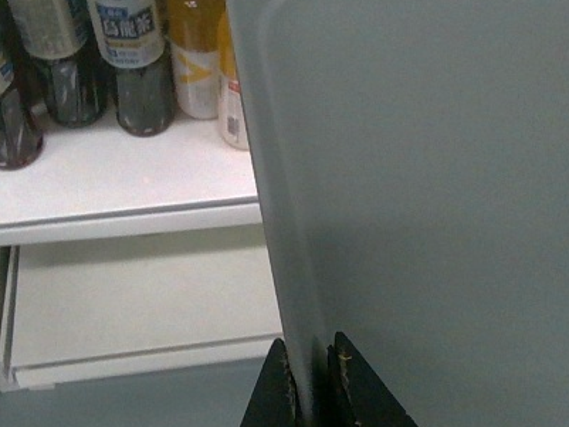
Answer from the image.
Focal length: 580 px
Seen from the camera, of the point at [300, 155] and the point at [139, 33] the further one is the point at [139, 33].
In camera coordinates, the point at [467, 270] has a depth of 115 millimetres.
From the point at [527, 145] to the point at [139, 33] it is 447 millimetres.
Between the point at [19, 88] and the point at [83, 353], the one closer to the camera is the point at [19, 88].
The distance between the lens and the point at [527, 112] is 140 millimetres.
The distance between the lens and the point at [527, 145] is 134 millimetres.
